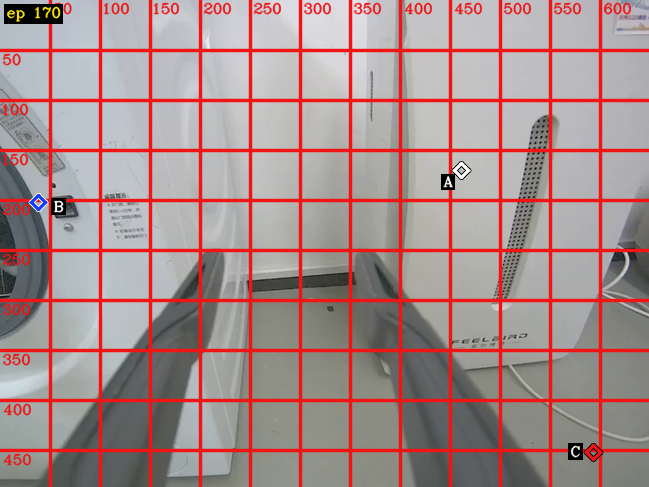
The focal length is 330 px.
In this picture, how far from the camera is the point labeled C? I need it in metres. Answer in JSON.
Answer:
{"result_m": 0.580}
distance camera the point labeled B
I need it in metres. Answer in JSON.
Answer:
{"result_m": 0.293}
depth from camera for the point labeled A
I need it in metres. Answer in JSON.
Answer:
{"result_m": 0.482}
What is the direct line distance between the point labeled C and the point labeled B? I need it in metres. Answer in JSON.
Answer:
{"result_m": 0.869}
